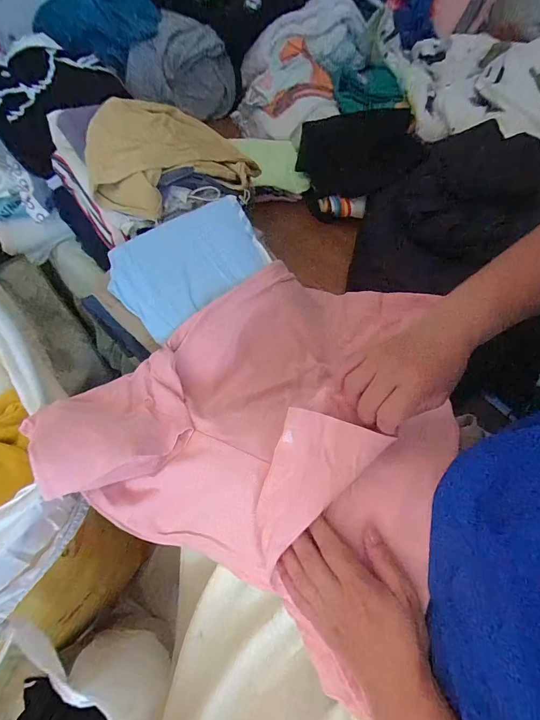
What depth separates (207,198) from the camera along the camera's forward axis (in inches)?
22.25

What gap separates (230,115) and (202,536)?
1.116 meters

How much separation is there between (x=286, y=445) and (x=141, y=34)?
109.6 centimetres

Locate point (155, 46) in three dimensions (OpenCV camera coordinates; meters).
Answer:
(-0.297, -0.811, 0.901)

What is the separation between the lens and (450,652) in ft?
0.845

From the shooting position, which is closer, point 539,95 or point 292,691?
point 292,691

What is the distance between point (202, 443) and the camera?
37.0 cm

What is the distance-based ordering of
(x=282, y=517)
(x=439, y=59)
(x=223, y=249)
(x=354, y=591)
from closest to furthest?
(x=354, y=591)
(x=282, y=517)
(x=223, y=249)
(x=439, y=59)

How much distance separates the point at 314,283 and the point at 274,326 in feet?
1.289

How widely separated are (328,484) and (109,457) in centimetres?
21.4

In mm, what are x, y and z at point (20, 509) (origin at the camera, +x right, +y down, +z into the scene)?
(-231, 139, 315)

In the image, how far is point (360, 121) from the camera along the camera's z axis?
0.858 metres

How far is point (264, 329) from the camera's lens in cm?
48.7

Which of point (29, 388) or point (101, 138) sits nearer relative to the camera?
point (29, 388)

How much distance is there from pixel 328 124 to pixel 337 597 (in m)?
0.959

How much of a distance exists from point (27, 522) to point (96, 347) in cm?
65.0

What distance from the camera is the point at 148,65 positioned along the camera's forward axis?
2.961ft

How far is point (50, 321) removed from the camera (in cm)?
87.1

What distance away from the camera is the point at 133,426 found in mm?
365

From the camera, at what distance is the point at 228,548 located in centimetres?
37.3

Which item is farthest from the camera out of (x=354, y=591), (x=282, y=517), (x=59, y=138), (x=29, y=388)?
(x=59, y=138)

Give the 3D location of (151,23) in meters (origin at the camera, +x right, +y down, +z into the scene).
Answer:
(-0.296, -0.839, 0.868)
